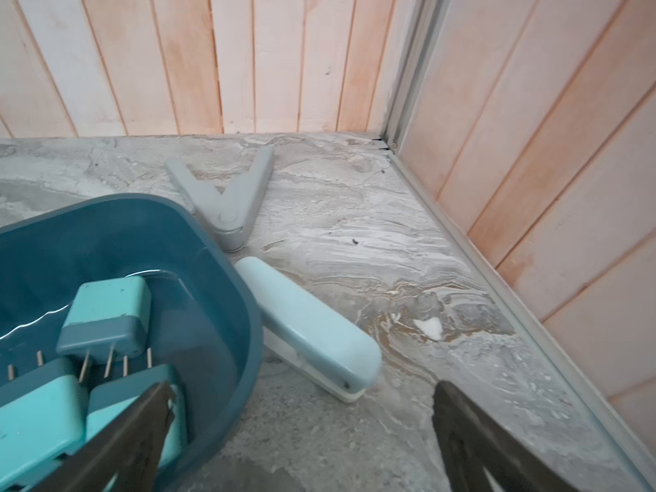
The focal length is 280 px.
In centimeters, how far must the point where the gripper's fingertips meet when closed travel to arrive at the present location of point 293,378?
9.0

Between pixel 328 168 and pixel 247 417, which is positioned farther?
pixel 328 168

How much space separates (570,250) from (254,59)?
0.397m

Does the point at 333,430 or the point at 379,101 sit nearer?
the point at 333,430

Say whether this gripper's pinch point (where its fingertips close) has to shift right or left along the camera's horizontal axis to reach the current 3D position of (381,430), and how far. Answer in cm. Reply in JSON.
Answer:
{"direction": "right", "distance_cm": 3.8}

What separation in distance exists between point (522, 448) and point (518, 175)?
0.302 meters

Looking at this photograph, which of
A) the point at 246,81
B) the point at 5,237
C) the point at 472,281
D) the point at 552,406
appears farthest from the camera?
the point at 246,81

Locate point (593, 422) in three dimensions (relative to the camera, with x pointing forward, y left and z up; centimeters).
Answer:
(19.9, -17.6, -11.0)

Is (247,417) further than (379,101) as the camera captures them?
No

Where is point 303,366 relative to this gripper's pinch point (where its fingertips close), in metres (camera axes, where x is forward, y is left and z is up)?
(0.080, 0.010, -0.022)

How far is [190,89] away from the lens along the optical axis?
34.8cm

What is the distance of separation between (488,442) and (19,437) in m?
0.188

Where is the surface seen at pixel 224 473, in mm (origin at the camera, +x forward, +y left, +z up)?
(142, 55, -112)

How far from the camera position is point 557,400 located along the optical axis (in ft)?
0.667

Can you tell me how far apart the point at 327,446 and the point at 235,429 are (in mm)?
53

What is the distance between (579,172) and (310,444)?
29.8 centimetres

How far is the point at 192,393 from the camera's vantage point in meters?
0.164

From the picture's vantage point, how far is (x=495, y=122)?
320 millimetres

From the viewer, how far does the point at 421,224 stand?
0.304 m

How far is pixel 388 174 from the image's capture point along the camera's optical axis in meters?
0.371

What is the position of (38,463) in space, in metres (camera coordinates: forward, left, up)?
(0.112, 0.128, -0.090)

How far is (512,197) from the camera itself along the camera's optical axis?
1.031 feet

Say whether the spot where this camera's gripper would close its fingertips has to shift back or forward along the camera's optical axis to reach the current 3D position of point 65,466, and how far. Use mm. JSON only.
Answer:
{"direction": "back", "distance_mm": 38}

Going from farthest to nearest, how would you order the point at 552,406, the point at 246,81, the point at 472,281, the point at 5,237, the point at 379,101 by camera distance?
the point at 379,101
the point at 246,81
the point at 472,281
the point at 552,406
the point at 5,237

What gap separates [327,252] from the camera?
255 mm

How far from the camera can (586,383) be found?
21.3 cm

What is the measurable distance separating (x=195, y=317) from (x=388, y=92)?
390 millimetres
